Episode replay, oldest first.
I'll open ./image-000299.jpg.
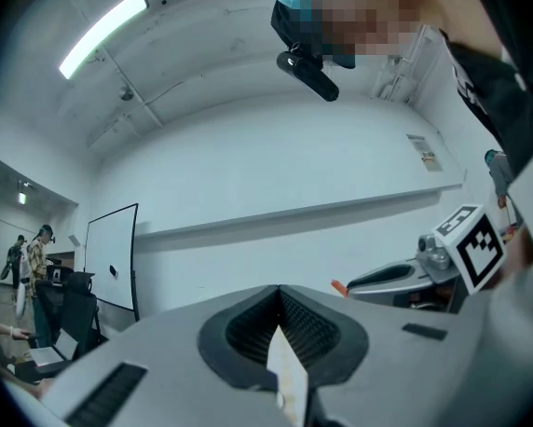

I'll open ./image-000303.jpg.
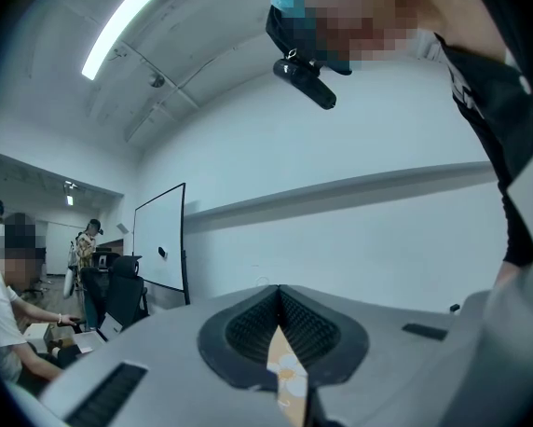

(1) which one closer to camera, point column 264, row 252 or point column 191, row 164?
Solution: Point column 264, row 252, I think.
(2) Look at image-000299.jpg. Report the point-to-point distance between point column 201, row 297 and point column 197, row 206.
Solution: 29.4 inches or so.
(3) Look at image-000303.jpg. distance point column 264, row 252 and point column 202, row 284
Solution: About 31.0 inches, straight-line.
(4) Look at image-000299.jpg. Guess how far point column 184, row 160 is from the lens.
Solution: I'd estimate 49.3 inches.
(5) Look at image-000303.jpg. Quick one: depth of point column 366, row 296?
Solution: Point column 366, row 296 sits about 27.6 inches away.
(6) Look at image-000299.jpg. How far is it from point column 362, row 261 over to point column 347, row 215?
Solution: About 14.6 inches.
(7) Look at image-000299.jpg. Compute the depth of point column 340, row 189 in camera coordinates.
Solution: I'd estimate 37.5 inches.
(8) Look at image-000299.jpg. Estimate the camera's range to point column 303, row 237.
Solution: Somewhere near 39.7 inches.
